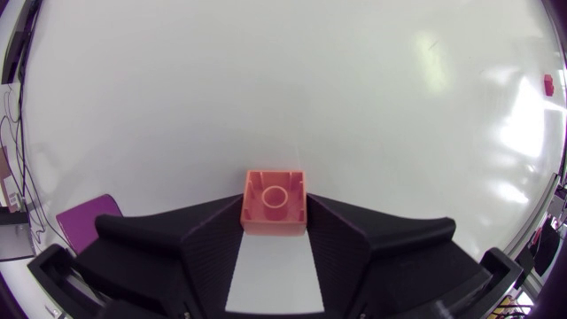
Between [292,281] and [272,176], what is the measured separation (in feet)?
0.34

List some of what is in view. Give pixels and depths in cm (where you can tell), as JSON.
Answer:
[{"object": "mat", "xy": [84, 217]}, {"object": "orange brick", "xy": [274, 199], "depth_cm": 10.8}]

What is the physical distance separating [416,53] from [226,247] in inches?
6.17

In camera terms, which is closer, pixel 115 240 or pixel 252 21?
pixel 115 240

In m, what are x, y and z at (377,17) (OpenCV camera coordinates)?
(0.066, -0.082, 0.098)

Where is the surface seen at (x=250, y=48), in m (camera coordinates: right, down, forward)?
(-0.015, -0.057, 0.108)

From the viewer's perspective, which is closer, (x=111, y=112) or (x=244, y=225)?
(x=244, y=225)

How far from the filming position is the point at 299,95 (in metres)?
0.11

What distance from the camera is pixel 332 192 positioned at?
12.2 centimetres

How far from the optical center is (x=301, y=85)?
0.363 feet

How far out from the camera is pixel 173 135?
0.12 m

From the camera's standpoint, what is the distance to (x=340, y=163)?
11.8 centimetres

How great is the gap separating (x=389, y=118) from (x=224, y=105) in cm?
10.2

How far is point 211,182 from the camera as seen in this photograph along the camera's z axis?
0.13m

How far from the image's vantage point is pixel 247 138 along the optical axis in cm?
11.9

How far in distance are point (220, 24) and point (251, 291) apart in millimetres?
212

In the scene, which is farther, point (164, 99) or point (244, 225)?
point (164, 99)

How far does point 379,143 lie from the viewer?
4.48 inches
